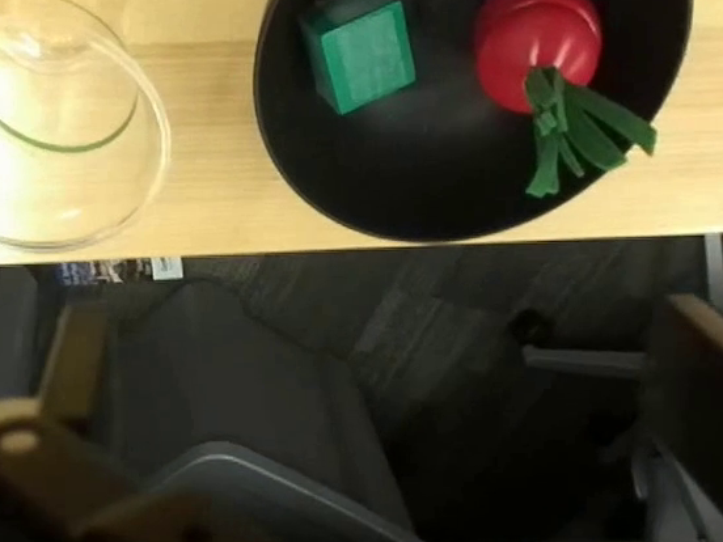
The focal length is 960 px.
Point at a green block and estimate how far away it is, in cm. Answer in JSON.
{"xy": [352, 21], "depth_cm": 39.4}
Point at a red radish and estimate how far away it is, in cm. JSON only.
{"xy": [538, 17], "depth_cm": 38.7}
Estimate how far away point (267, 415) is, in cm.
152.8
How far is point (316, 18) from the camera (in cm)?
40.4
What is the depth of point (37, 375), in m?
1.452
